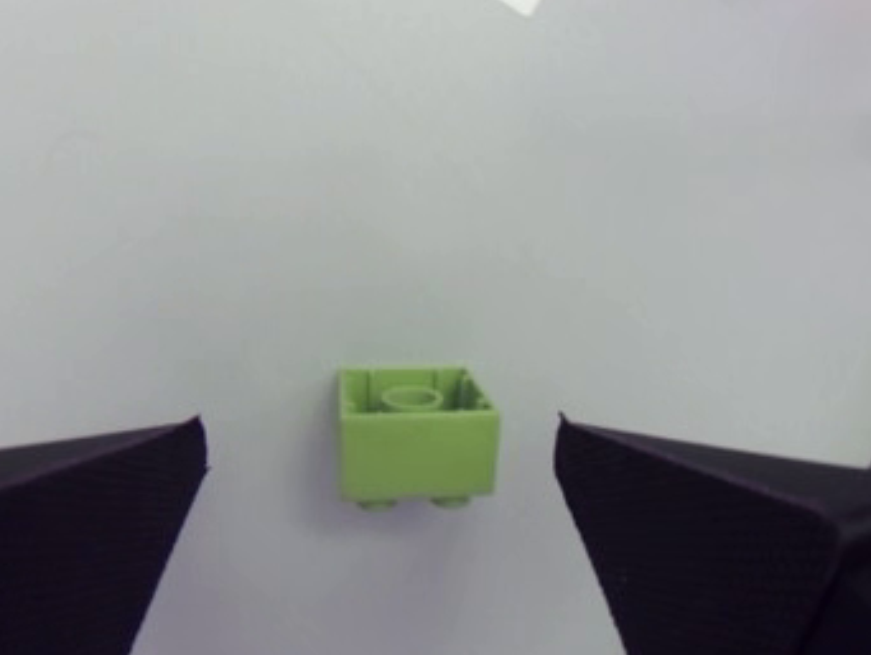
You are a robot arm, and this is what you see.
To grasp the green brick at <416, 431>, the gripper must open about 31 mm.
